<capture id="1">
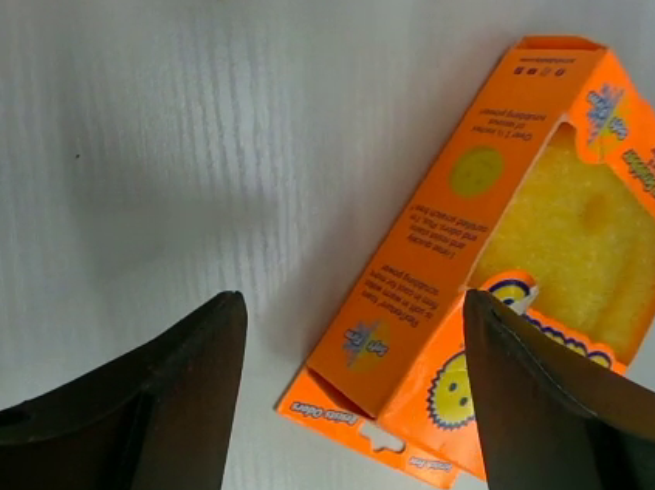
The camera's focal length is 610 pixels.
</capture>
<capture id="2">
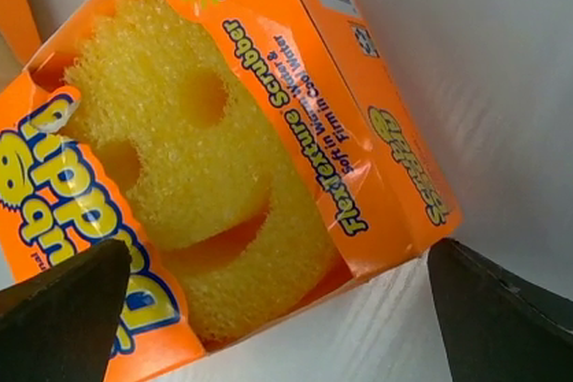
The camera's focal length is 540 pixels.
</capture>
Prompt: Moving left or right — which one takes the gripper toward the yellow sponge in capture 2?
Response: Left

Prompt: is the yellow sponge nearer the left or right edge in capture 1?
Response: Right

